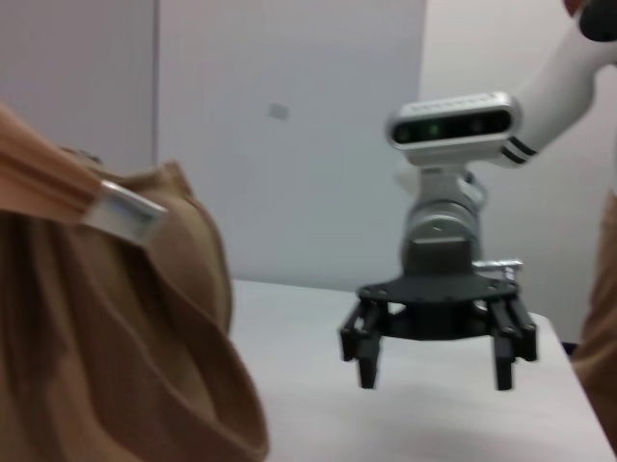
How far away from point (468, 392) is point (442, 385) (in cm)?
2.6

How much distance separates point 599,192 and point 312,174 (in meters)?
1.24

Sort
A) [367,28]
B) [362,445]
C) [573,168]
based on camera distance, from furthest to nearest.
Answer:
[573,168]
[367,28]
[362,445]

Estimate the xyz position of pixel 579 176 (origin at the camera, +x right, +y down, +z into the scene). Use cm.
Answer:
(82.8, -17.0, 176.9)

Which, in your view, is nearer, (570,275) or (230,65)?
(230,65)

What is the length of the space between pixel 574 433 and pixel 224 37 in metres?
0.69

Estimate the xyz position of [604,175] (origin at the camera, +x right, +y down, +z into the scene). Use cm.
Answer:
(89.8, -17.2, 176.1)

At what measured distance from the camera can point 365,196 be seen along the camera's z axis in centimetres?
89.3

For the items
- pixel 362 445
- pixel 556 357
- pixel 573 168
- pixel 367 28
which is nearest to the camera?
pixel 362 445

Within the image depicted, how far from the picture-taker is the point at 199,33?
0.89 metres

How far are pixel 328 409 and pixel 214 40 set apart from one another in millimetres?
597

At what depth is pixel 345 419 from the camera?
511 mm

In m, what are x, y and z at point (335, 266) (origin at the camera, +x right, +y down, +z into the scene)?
(0.054, 0.052, 0.928)

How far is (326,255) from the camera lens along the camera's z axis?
927mm

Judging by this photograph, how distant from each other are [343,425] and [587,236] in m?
1.57

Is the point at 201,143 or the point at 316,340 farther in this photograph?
the point at 201,143

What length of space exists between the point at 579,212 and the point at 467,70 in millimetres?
565

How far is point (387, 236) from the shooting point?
901 mm

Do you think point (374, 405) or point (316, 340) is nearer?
point (374, 405)

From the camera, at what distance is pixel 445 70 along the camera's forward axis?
1658mm

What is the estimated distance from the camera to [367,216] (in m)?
0.90

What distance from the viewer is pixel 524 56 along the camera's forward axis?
5.332 feet

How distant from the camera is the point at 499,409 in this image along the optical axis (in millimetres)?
539
